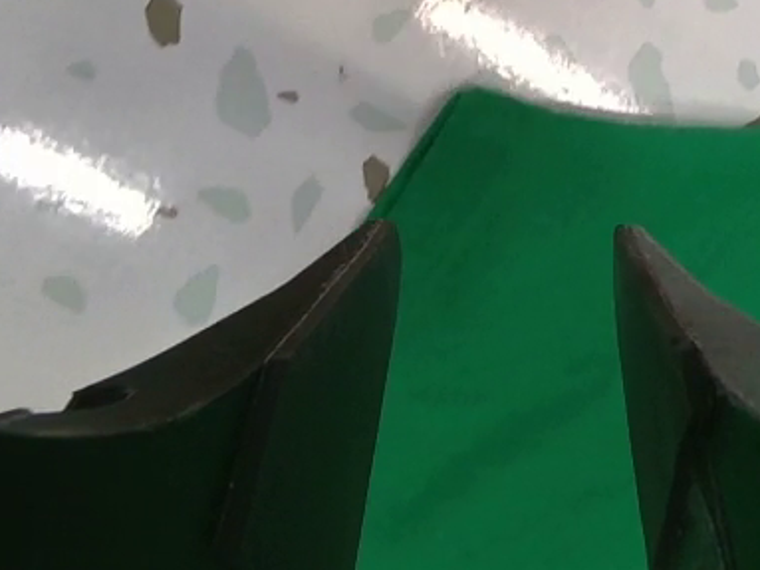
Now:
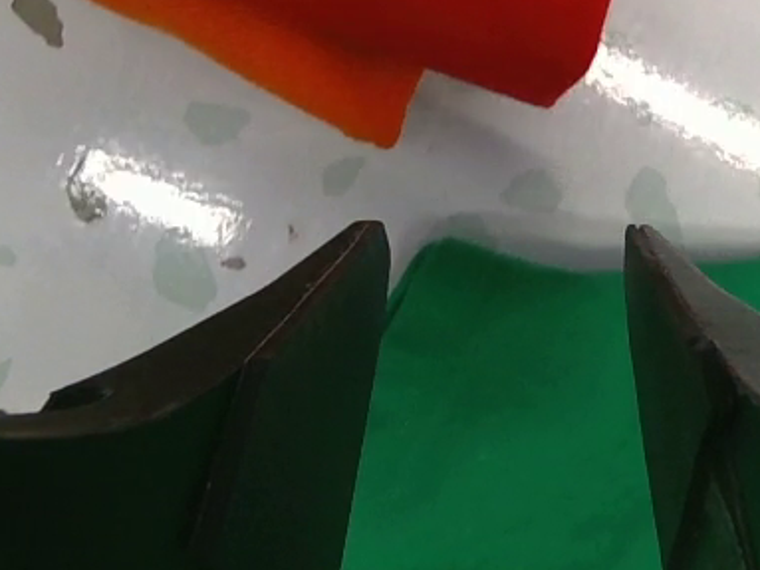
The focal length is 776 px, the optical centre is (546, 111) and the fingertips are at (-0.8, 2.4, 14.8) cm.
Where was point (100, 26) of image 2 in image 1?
out of view
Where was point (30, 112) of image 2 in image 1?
out of view
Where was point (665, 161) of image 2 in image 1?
[663, 40]
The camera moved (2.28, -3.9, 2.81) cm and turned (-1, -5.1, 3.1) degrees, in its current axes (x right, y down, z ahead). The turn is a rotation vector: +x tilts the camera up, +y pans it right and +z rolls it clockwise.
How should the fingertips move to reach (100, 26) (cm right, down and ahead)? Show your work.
Match in image 1: out of view, so can't triangulate
Depth: about 16.3 cm
Right of the camera = (x - centre x) * depth / focal length = (100 - 546) * 16.3 / 776 = -9.4 cm
Down from the camera = (y - centre y) * depth / focal length = (26 - 111) * 16.3 / 776 = -1.8 cm
Offset = (right, down, depth) - fingertips = (-9.4, -1.8, 16.3) - (-0.8, 2.4, 14.8) = (-8.6, -4.2, 1.5) cm
Between the fingers? no
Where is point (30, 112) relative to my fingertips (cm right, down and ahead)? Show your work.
Match in image 1: out of view, so can't triangulate
Depth: about 16.3 cm
Right of the camera: about -11.0 cm
Down from the camera: about 0.0 cm
Offset = (right, down, depth) - fingertips = (-11.0, 0.0, 16.3) - (-0.8, 2.4, 14.8) = (-10.2, -2.4, 1.5) cm
Between the fingers? no
